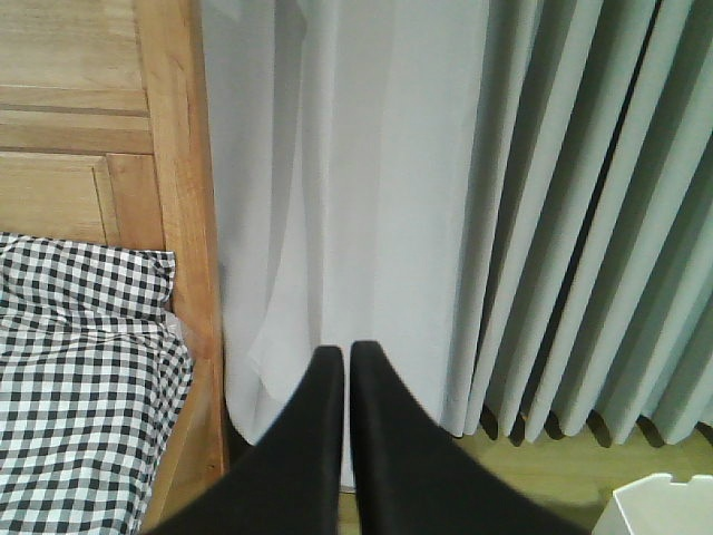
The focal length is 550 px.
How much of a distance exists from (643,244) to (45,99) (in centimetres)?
100.3

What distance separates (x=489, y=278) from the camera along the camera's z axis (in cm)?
108.2

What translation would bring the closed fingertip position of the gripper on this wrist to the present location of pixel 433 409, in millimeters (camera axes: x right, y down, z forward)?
(161, 270, 902)

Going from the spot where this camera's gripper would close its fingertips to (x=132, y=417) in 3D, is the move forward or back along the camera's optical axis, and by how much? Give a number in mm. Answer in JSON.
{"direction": "forward", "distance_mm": 505}

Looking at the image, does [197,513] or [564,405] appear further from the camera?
[564,405]

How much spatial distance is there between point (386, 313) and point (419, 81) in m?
0.385

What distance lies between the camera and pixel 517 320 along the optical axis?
115.9 centimetres

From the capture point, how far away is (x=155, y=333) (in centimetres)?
77.0

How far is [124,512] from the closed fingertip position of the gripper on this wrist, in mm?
531

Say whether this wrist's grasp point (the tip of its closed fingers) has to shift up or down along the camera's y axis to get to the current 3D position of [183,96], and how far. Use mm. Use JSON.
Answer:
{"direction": "up", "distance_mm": 217}

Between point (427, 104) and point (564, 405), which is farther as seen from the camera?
point (564, 405)

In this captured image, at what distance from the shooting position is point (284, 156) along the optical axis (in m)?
0.871

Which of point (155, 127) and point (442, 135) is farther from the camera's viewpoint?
point (442, 135)

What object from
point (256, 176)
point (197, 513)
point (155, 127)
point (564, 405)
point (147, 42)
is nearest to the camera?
point (197, 513)

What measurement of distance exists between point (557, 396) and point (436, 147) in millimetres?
746

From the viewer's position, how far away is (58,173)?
29.82 inches

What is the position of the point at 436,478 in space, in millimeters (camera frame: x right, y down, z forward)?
(11, 29, 71)

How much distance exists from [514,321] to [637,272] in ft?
0.817

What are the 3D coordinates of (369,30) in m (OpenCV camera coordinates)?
(0.032, -0.294, 0.765)

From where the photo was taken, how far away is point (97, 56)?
68.3cm

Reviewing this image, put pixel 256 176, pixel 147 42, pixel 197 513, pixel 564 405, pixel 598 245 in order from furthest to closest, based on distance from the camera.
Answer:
pixel 564 405, pixel 598 245, pixel 256 176, pixel 147 42, pixel 197 513

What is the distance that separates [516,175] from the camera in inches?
38.81

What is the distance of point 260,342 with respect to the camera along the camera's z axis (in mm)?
960

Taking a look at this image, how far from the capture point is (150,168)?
0.751 meters

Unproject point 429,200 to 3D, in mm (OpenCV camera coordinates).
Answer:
(132, -72, 874)

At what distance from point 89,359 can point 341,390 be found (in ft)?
2.123

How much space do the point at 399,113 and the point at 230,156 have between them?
0.879 feet
